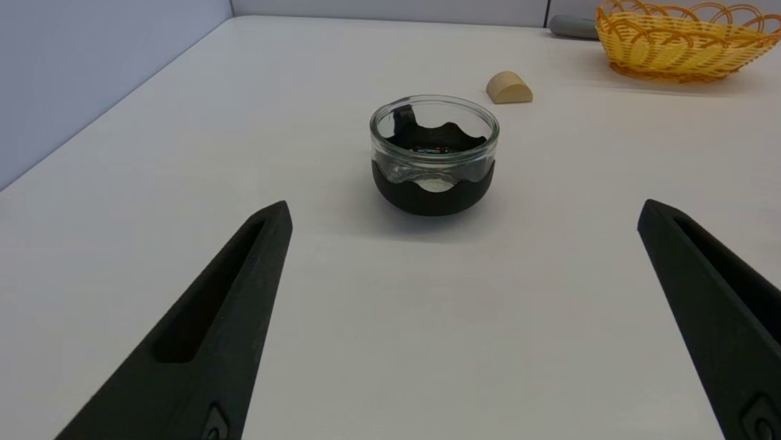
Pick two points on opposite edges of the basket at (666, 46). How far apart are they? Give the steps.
True size ≈ 15.9 cm
Edges: (599, 36), (772, 46)
Size in pixels = √((772 − 599)² + (46 − 36)²) = 173 px
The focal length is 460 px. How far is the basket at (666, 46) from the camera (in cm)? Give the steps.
Distance = focal length × true size ÷ size in pixels = 460 × 15.9 ÷ 173 = 42.3 cm
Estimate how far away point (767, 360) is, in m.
0.074
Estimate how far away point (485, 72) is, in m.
0.467
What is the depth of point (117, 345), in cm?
20.8
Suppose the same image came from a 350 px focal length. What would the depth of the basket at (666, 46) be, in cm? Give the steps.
Distance = focal length × true size ÷ size in pixels = 350 × 15.9 ÷ 173 = 32.2 cm
